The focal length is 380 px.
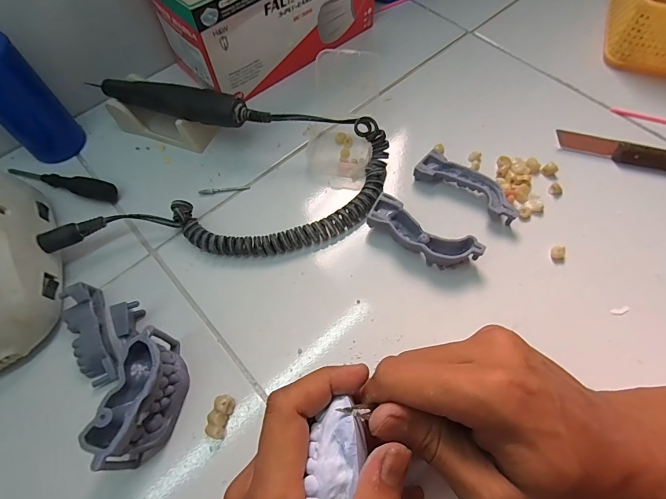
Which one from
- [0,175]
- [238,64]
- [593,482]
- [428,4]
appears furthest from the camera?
[428,4]

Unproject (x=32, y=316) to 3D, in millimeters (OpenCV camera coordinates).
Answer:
(-204, 46, 261)

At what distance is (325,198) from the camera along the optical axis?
0.333 metres

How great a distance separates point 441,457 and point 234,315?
0.172 m

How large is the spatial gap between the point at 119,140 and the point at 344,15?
25.7 centimetres

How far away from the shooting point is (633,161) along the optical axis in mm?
327

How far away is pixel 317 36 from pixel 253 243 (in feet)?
0.760

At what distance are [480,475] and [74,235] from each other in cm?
30.9

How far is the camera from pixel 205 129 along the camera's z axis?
0.347 meters

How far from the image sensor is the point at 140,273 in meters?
0.306

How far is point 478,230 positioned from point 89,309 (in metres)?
0.299

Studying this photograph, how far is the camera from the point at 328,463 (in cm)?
17.7

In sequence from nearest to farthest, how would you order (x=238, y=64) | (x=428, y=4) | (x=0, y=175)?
(x=0, y=175), (x=238, y=64), (x=428, y=4)

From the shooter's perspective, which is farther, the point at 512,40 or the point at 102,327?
the point at 512,40

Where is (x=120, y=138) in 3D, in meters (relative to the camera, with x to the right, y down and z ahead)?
(-0.205, -0.107, 0.371)

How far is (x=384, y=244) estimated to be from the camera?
1.016 ft

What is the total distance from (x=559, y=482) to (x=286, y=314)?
187 millimetres

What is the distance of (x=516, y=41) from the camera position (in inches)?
24.01

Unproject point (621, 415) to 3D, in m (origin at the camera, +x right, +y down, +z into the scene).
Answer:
(0.147, 0.085, 0.195)

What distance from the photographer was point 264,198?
1.103 feet

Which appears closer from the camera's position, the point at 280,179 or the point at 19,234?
the point at 19,234

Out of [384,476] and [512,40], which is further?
[512,40]

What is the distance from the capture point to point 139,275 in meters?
0.305
